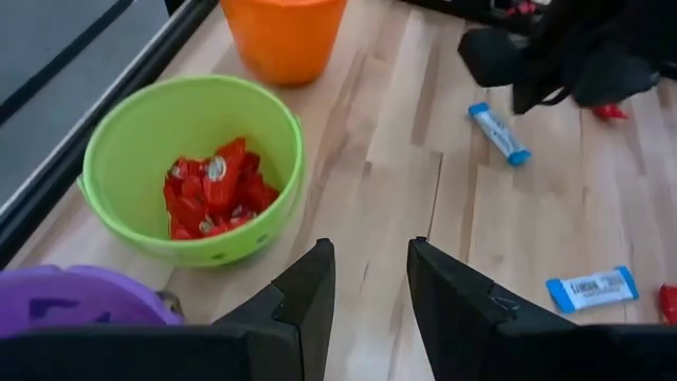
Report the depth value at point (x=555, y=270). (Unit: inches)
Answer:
14.0 in
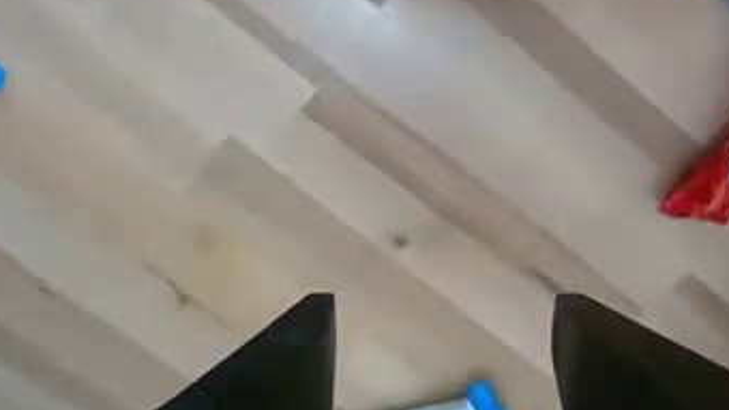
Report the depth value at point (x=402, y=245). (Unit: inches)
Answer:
13.1 in
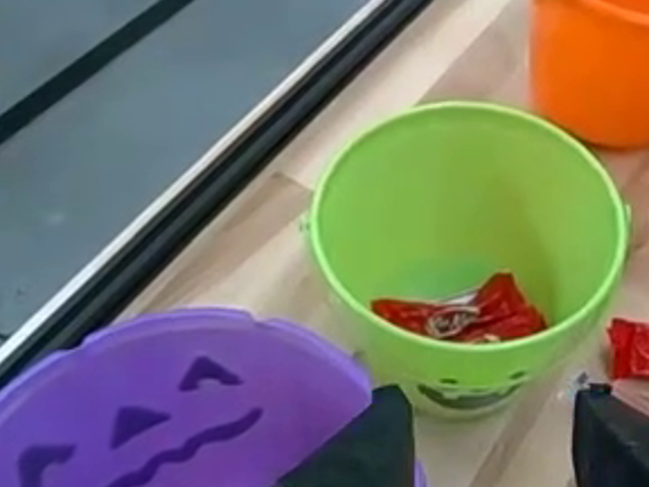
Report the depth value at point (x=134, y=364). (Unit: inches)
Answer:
12.1 in
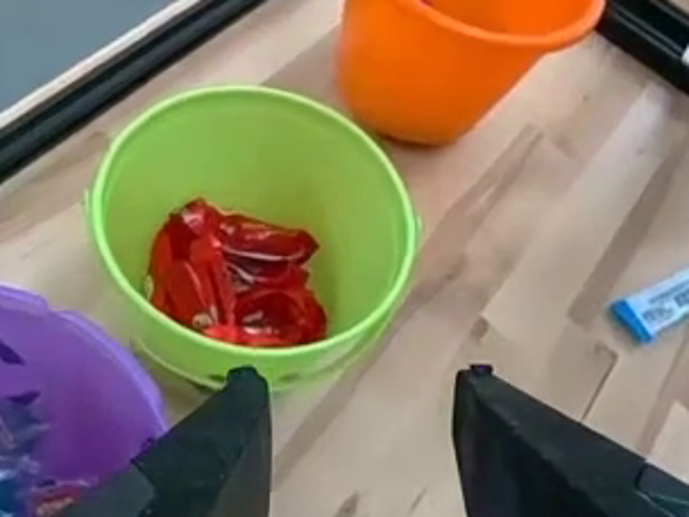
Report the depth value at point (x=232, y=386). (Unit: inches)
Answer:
3.9 in
